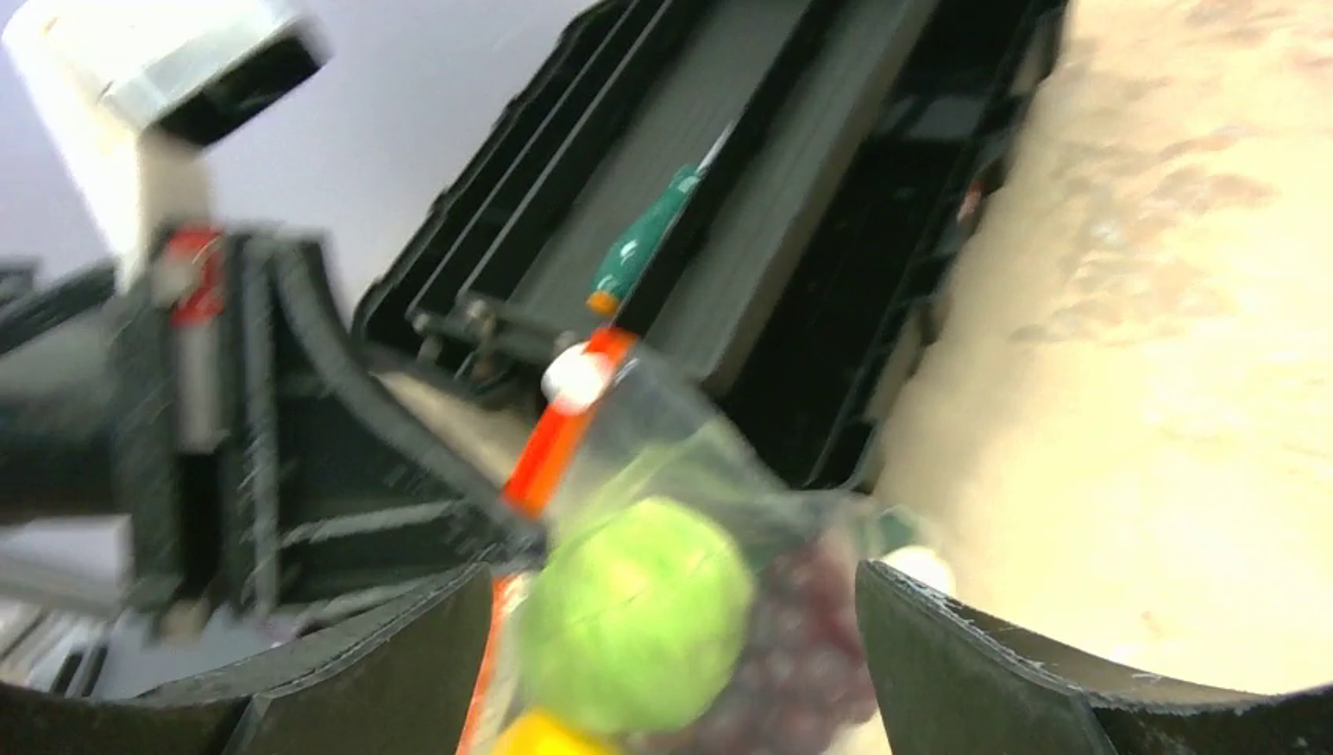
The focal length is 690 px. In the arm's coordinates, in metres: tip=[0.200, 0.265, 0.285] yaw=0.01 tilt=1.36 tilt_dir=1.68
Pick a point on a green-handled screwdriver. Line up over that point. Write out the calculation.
Green-handled screwdriver: pixel (631, 252)
Where the gripper would land: (894, 725)
Error right in the image ≈ -0.051 m
Error up in the image ≈ 0.177 m
Image right, in the arm's axes = (cos(yaw), sin(yaw)) = (cos(0.01), sin(0.01)) = (1.000, 0.010)
Image up, in the arm's axes = (-sin(yaw), cos(yaw)) = (-0.010, 1.000)
Move = error right · image right + error up · image up = -0.051 · (1.000, 0.010) + 0.177 · (-0.010, 1.000) = (-0.053, 0.176) m
Target = tip + move = (0.200, 0.265) + (-0.053, 0.176) = (0.147, 0.441) m
Length of the move = √((-0.053)² + 0.176²) = 0.184 m
Lined up already (within 0.02 m)? 0.184 ≥ 0.02, so no
